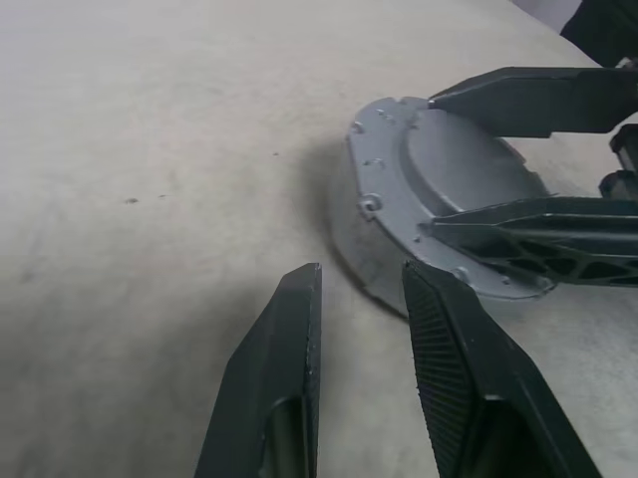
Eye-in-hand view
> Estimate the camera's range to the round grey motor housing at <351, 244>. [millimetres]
136
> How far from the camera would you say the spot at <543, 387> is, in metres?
0.061
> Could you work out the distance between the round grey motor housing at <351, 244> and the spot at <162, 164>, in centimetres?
7.6
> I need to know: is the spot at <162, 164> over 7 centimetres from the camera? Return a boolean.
true
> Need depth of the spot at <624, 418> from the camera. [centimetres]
14.7
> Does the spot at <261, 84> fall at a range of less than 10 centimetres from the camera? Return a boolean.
false
